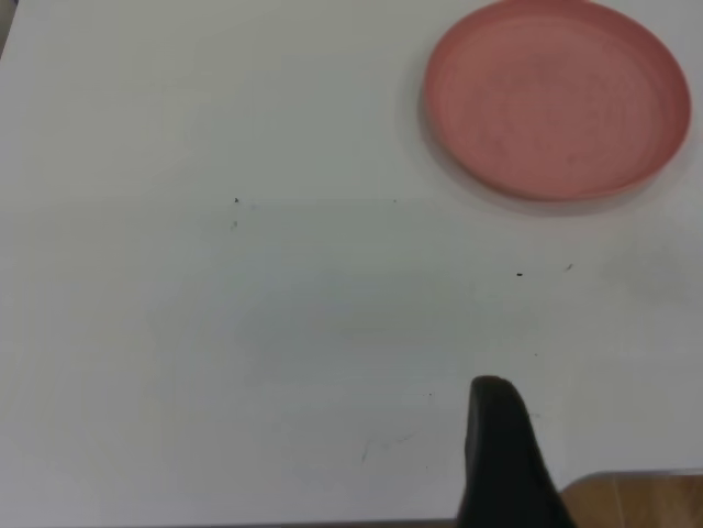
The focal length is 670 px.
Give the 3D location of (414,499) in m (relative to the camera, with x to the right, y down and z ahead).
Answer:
(0.033, 0.134, 0.398)

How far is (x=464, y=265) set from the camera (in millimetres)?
480

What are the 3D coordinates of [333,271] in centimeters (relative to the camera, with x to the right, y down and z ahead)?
(-1.8, -0.1, 47.5)

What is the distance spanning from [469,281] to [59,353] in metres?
0.280

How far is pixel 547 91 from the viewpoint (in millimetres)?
552

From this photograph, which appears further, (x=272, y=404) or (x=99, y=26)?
(x=99, y=26)

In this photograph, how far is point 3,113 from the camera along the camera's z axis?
0.545 m

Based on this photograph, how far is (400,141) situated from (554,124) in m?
0.123

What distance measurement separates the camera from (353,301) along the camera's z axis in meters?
0.465

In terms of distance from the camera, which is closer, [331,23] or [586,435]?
[586,435]

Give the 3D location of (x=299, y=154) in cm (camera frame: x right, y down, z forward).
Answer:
(-4.6, -9.1, 52.3)

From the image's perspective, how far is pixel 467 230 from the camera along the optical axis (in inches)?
19.44

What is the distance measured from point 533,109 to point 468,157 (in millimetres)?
76

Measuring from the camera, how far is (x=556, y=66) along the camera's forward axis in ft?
1.853

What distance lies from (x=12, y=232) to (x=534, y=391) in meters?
0.381

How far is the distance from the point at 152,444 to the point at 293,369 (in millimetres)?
97

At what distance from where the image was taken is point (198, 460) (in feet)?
1.348

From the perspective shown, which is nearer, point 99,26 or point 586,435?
point 586,435

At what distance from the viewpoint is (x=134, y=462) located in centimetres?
41.0

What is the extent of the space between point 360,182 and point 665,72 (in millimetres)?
264

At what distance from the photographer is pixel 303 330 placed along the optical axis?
45.4 cm
